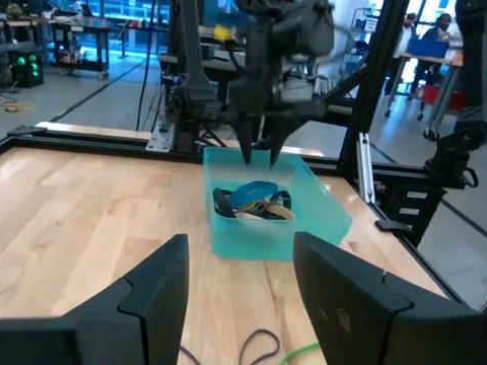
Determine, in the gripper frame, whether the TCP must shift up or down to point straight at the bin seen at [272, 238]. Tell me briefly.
The gripper should go down.
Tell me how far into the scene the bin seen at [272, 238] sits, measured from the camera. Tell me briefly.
Estimated at 42.0cm.
